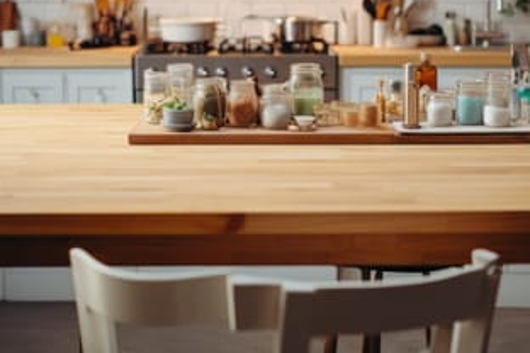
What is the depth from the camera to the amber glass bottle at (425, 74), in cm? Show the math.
Opposite edges: (426, 53), (426, 87)
Real size across the view: about 11.1 cm
Size in pixels = 87 - 53 = 34 px
Focal length: about 1000 px
Distance from the camera = focal length * real size / size in pixels = 1000 * 11.1 / 34 = 326.5 cm
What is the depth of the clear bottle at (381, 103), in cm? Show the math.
Opposite edges: (381, 78), (380, 123)
Real size across the view: about 14.0 cm
Size in pixels = sqrt((381 - 380)^2 + (123 - 78)^2) = 45 px
Distance from the camera = focal length * real size / size in pixels = 1000 * 14.0 / 45 = 311.1 cm
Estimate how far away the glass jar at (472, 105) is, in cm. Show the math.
Opposite edges: (471, 80), (470, 125)
Real size across the view: about 13.7 cm
Size in pixels = sqrt((471 - 470)^2 + (125 - 80)^2) = 45 px
Distance from the camera = focal length * real size / size in pixels = 1000 * 13.7 / 45 = 304.4 cm
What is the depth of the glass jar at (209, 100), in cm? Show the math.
Opposite edges: (210, 77), (208, 130)
Real size across the view: about 15.7 cm
Size in pixels = sqrt((210 - 208)^2 + (130 - 77)^2) = 53 px
Distance from the camera = focal length * real size / size in pixels = 1000 * 15.7 / 53 = 296.2 cm
